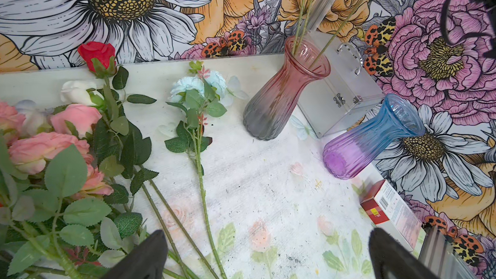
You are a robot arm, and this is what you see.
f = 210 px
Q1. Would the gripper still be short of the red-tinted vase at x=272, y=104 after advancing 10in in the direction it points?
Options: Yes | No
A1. Yes

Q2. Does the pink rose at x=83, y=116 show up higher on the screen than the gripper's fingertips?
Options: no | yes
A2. yes

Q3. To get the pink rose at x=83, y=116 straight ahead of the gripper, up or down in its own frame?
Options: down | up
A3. down

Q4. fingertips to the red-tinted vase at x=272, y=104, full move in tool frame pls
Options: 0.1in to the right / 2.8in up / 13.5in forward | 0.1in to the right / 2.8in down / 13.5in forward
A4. 0.1in to the right / 2.8in down / 13.5in forward

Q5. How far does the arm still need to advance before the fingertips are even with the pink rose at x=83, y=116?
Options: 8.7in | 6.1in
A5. 8.7in

